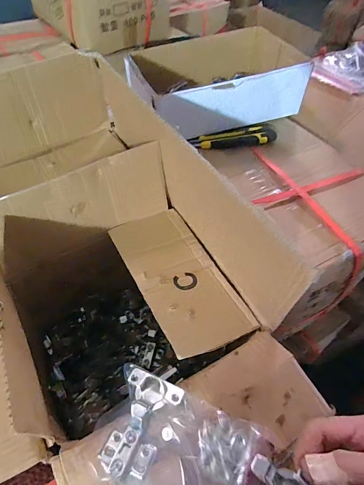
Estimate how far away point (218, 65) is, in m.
0.598
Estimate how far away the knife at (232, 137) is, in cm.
61.5
